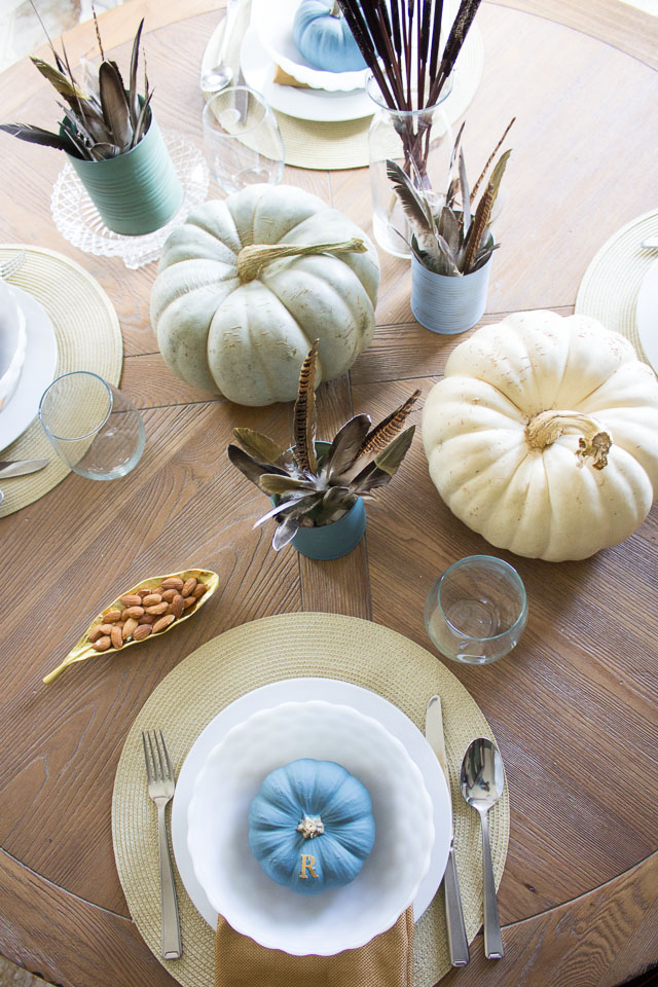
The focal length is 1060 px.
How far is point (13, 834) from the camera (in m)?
0.99
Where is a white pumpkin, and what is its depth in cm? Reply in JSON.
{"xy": [264, 298], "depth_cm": 107.2}
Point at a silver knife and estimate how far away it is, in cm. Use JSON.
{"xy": [451, 869], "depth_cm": 93.7}
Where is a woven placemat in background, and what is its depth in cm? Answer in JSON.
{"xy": [355, 132], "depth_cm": 131.9}
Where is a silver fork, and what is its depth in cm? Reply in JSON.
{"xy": [167, 874], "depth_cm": 95.2}
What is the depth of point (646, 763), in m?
0.99
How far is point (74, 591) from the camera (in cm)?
109.7
